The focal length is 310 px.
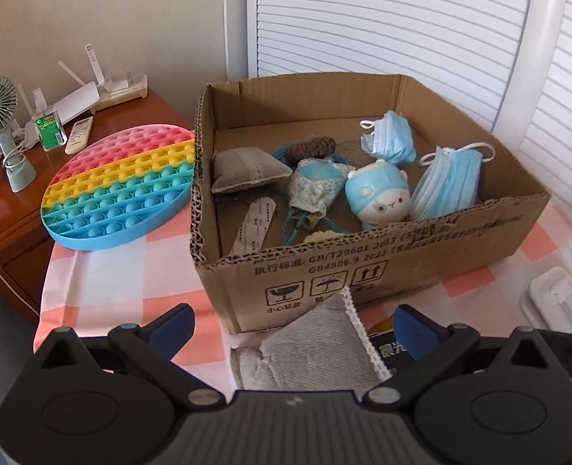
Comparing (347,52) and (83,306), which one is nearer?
(83,306)

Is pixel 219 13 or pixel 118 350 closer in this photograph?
pixel 118 350

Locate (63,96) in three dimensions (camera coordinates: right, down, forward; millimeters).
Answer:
(-567, -344, 569)

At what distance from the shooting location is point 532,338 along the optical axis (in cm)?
6.9

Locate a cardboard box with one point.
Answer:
[380, 271]

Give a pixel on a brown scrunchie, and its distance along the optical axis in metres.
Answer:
(312, 148), 0.255 metres

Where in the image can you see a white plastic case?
[561,304]

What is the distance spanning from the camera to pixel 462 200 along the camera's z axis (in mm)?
213

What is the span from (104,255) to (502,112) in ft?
1.728

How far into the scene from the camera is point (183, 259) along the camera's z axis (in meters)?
0.232

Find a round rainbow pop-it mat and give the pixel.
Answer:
(121, 188)

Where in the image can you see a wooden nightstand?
(10,213)

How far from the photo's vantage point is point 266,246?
0.717 ft

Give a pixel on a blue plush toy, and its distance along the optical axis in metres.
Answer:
[378,197], 0.202 metres

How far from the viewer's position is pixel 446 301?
20.5 centimetres

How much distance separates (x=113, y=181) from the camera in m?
0.278

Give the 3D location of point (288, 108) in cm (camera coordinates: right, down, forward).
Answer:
(0.2, -14.6, 34.2)

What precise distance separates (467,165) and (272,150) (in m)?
0.191

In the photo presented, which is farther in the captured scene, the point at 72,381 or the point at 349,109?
the point at 349,109

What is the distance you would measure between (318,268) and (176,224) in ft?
0.518

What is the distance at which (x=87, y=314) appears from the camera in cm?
19.1

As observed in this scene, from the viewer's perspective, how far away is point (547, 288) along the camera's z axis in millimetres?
183

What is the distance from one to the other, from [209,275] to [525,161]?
467 millimetres
